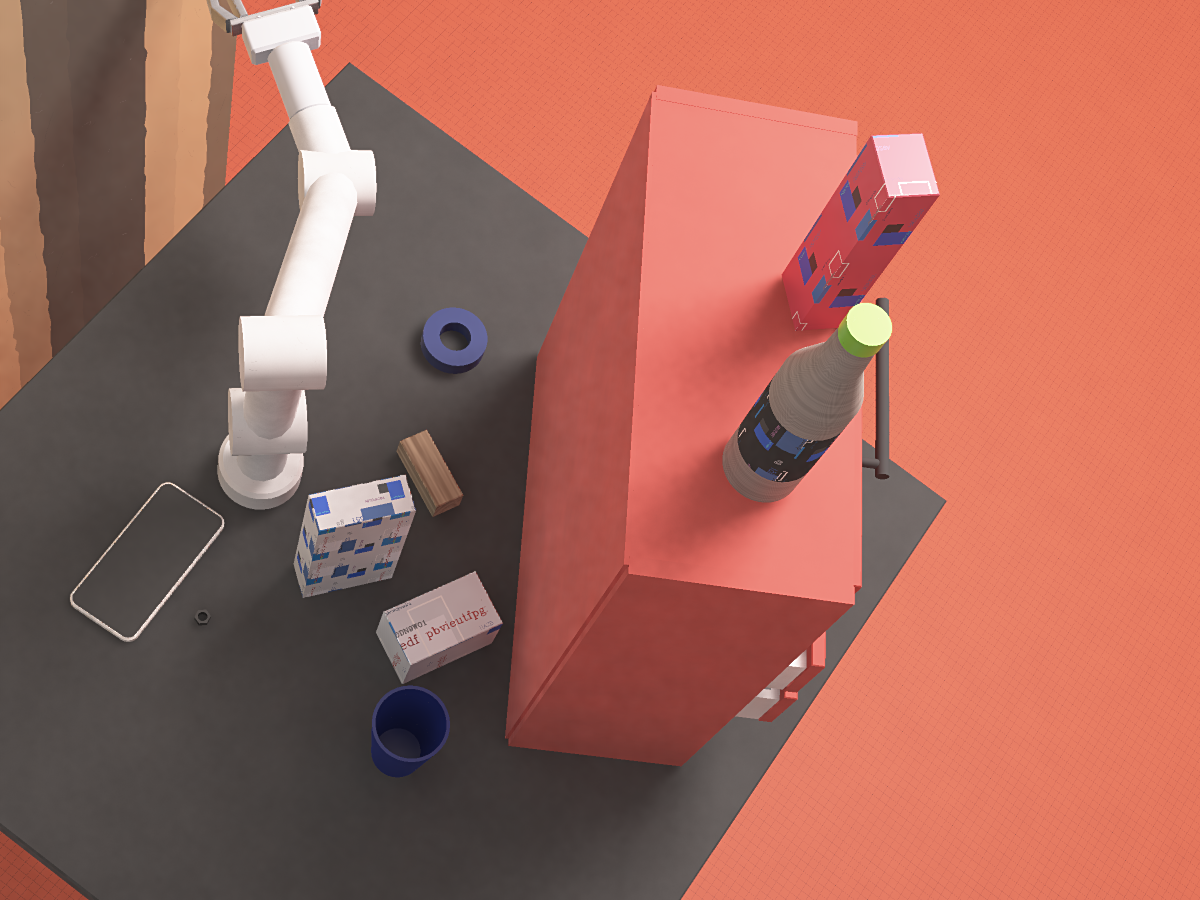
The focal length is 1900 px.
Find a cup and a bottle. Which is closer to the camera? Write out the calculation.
Cup: pixel (407, 730), depth ≈ 175.8 cm
Bottle: pixel (804, 408), depth ≈ 125.6 cm
Comparison: 125.6 < 175.8
Closer to the camera: bottle
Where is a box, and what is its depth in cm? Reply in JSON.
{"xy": [353, 535], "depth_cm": 166.7}
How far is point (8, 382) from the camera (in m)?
2.235
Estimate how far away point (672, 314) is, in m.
1.433
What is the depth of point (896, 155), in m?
1.285
